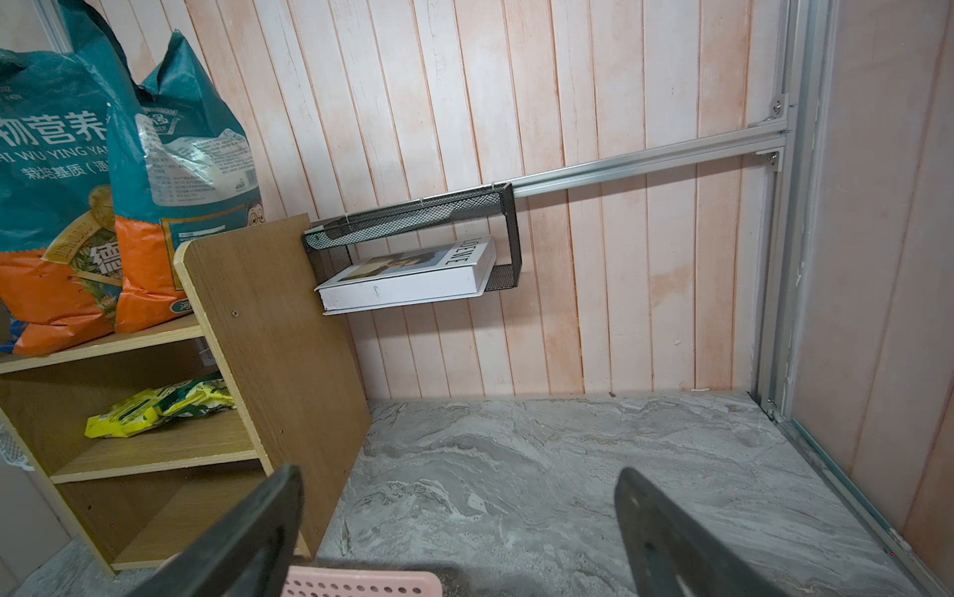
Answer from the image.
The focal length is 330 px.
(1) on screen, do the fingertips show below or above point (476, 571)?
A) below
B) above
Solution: B
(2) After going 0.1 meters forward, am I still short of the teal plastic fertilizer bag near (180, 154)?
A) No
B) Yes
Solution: B
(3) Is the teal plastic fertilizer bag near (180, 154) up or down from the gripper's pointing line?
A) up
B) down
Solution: A
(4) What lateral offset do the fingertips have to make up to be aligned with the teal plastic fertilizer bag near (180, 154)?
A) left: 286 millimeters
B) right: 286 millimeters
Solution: A
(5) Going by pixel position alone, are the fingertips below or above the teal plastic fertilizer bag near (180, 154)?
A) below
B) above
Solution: A
